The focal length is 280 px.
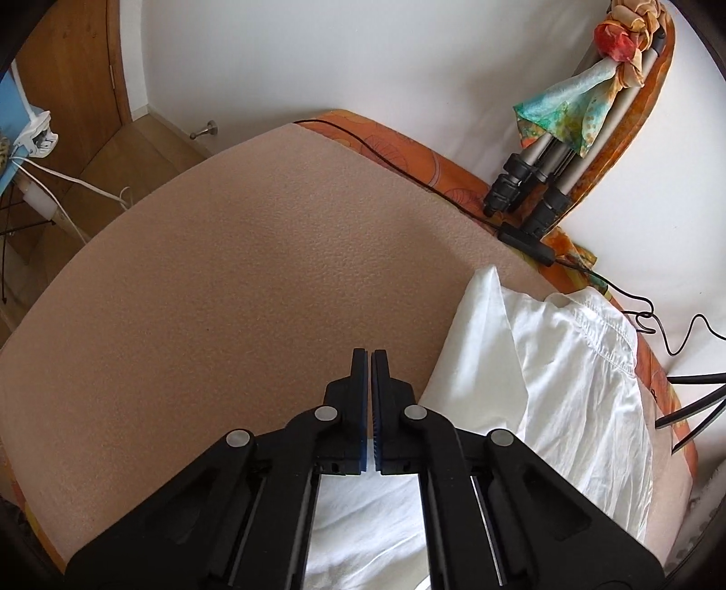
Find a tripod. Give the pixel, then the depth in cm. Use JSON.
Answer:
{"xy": [545, 182], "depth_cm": 19.4}

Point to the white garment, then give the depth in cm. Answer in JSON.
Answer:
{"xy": [567, 386], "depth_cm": 15.6}

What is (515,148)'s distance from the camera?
0.234m

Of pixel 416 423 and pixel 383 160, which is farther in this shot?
pixel 383 160

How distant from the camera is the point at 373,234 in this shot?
0.203 metres

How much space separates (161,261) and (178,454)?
0.120m

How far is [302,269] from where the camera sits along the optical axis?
0.171 m

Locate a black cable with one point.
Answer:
(526, 244)

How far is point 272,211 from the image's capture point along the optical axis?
193 mm

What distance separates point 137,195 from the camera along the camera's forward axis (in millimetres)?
568

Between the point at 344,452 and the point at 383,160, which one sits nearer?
the point at 344,452

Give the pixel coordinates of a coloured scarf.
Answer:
[572,105]

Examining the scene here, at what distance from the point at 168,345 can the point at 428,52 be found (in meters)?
0.345

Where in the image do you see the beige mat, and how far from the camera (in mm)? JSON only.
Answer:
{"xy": [227, 295], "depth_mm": 148}

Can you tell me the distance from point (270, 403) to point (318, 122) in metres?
0.304

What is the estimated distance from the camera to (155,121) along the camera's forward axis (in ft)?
2.391

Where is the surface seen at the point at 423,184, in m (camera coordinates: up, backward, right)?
(0.104, -0.261, 0.060)

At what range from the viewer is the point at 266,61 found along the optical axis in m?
0.321

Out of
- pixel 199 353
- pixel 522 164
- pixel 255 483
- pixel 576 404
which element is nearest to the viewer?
pixel 255 483

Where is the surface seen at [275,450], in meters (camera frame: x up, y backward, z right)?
(-0.043, -0.062, -0.023)

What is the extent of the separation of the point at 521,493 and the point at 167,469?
0.473ft

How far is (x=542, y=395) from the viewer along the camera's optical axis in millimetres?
152
